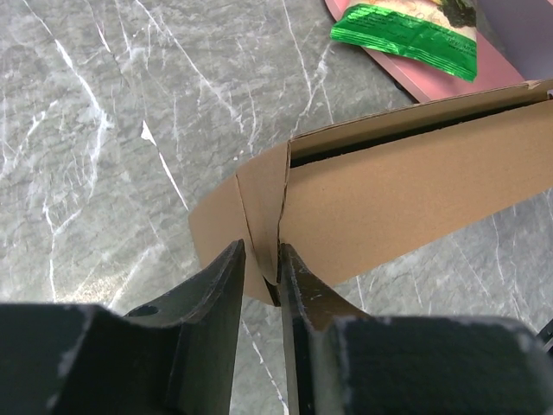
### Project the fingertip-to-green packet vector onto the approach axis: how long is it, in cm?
About 32.1 centimetres along the axis.

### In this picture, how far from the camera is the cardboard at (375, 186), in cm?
The depth is 17.8 centimetres.

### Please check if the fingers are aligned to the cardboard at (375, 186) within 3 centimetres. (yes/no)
no

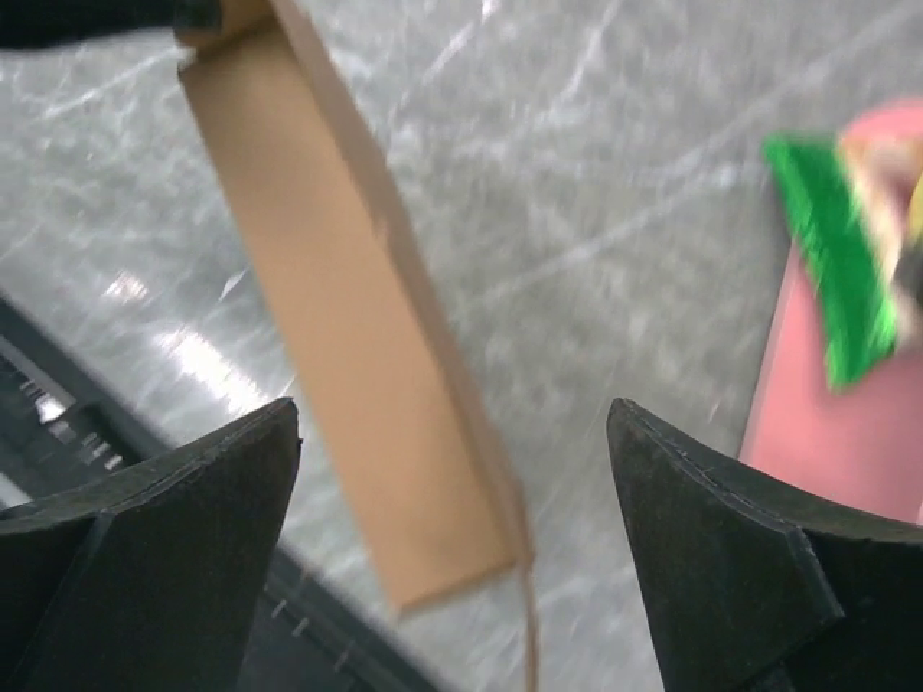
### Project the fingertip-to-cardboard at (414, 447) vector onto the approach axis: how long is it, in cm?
About 3.3 centimetres along the axis.

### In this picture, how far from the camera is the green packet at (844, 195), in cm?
The depth is 36.5 centimetres.

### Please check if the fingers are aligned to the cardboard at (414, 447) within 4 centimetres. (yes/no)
no

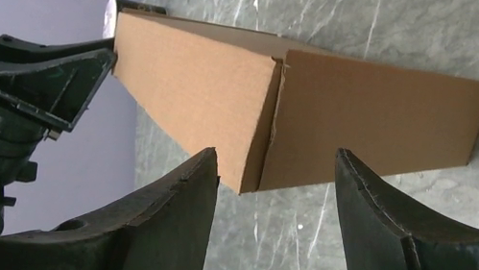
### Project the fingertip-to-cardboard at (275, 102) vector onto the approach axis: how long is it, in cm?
About 2.0 centimetres along the axis.

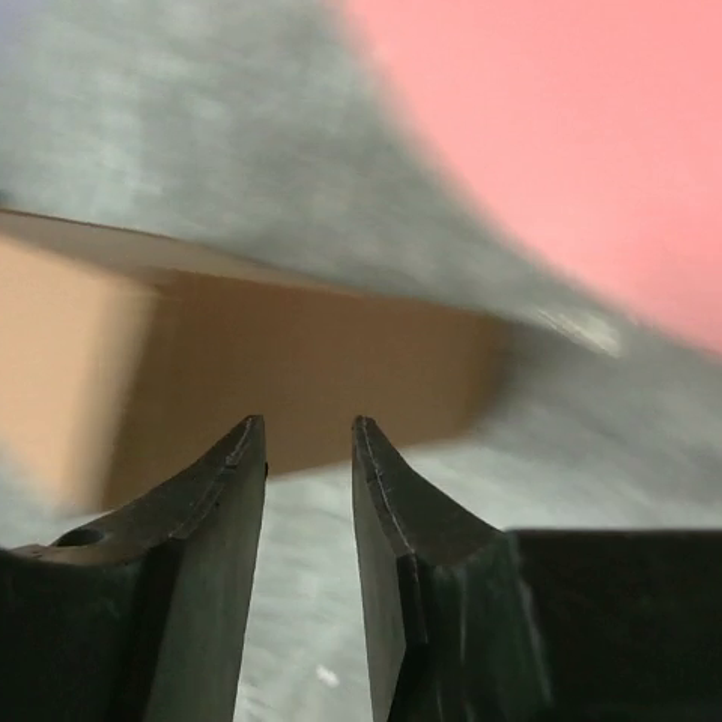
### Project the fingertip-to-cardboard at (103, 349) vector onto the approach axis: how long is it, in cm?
About 0.8 centimetres along the axis.

